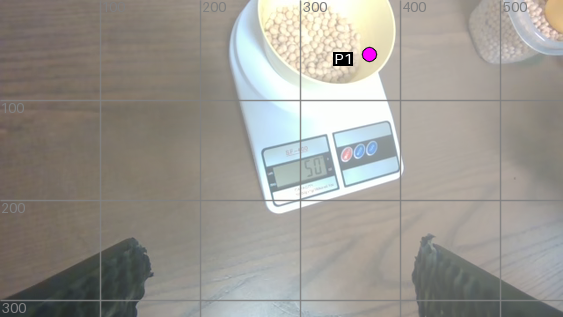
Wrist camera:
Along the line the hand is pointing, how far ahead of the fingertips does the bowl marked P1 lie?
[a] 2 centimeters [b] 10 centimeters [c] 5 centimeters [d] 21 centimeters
[d]

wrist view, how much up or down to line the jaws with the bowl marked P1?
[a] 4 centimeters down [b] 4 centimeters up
[b]

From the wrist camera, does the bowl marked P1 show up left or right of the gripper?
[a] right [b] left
[a]

